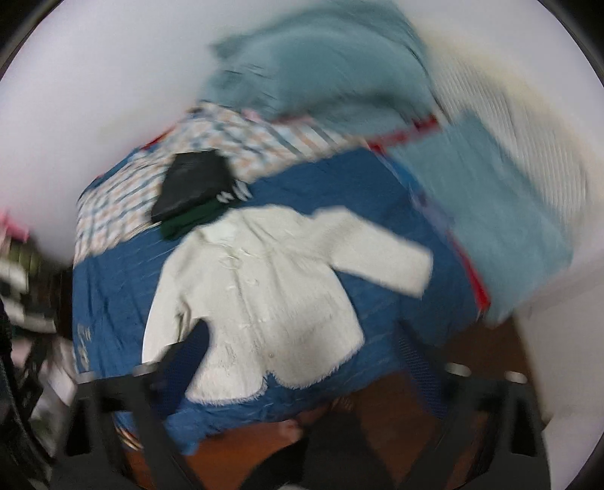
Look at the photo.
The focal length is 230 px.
| the surface at 365,209 observed depth (m) | 0.66 |
| range to the surface at 383,110 (m) | 0.74 |
| the surface at 256,367 camera distance (m) | 0.50 |
| depth at the surface at 239,183 (m) | 0.73 |
| straight-line distance the surface at 175,311 to the surface at 256,367 (m) | 0.28 |
| range to the surface at 135,212 (m) | 0.77 |
| proximity winner the surface at 372,149 vs the surface at 175,311 | surface at 175,311 |
| 3D dist the surface at 365,209 to the surface at 135,212 (m) | 0.89 |
